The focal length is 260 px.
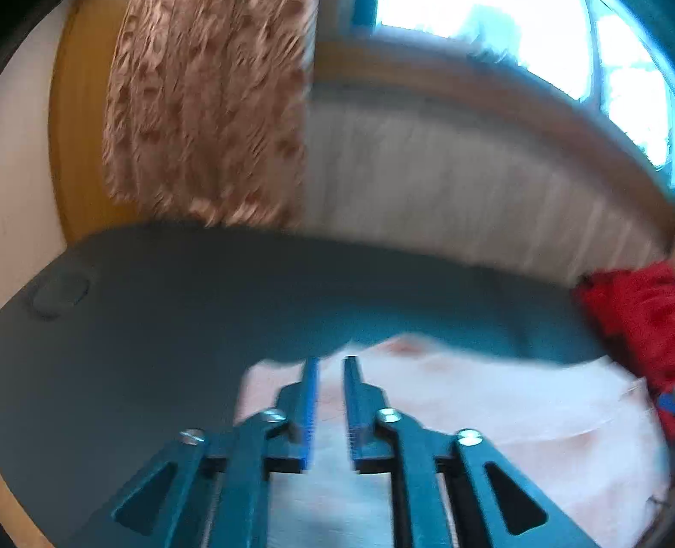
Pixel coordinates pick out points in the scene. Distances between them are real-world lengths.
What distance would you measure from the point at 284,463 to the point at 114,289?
386 mm

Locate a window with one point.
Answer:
[485, 19]

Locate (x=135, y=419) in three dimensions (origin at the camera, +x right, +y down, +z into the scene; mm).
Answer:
(-179, 125, 155)

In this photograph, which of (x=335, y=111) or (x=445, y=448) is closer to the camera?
(x=445, y=448)

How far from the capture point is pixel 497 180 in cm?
47.7

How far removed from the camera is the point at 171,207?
42.7 centimetres

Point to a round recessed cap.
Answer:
[61,291]

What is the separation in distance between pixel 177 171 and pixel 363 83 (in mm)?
379

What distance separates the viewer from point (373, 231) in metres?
0.586

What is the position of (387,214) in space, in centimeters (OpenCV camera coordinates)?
(10.9, -13.0, 55.9)

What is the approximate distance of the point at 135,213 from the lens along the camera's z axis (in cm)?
42.8

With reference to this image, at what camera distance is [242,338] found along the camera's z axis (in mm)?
257

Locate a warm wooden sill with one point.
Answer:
(464, 75)

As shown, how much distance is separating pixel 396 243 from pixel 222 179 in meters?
0.394

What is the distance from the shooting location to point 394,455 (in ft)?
0.202

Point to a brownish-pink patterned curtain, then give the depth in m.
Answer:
(206, 105), 0.325 m

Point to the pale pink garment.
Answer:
[464, 405]

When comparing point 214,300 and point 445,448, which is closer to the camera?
point 445,448

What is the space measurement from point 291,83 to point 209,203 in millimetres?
255

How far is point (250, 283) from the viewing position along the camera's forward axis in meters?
0.331

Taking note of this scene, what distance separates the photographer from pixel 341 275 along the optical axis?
0.364 meters

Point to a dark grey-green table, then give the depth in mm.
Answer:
(172,303), 281 mm

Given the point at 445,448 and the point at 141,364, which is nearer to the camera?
the point at 445,448
